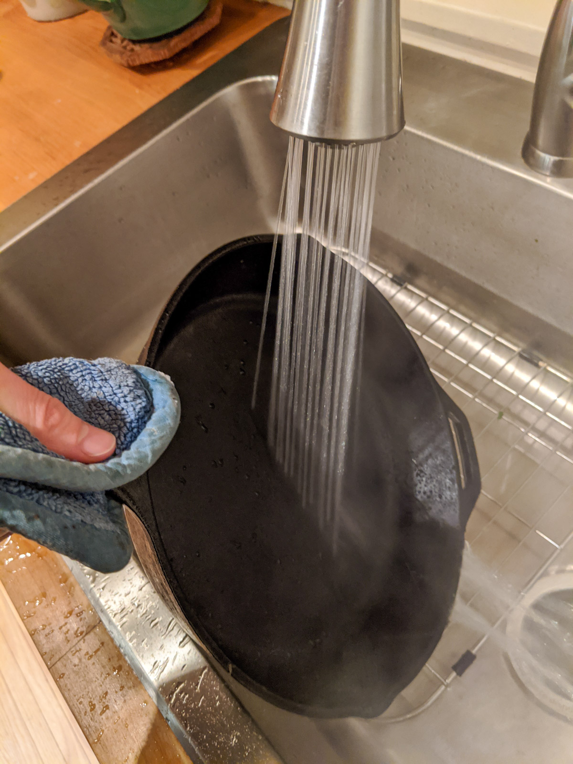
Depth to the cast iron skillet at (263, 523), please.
Roughly 364mm.

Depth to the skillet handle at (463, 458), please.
Roughly 382mm.

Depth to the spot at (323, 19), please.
Roughly 221mm.

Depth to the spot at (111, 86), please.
Roughly 469mm.

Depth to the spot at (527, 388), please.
Roughly 432mm.

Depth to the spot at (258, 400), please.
Roughly 401mm.

